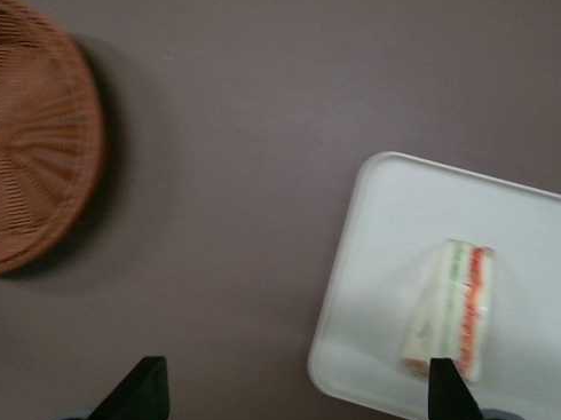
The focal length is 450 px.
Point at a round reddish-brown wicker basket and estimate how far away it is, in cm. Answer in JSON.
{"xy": [32, 105], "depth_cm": 49.0}
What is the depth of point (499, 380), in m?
0.46
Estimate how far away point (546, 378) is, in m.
0.45
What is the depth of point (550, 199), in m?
0.45
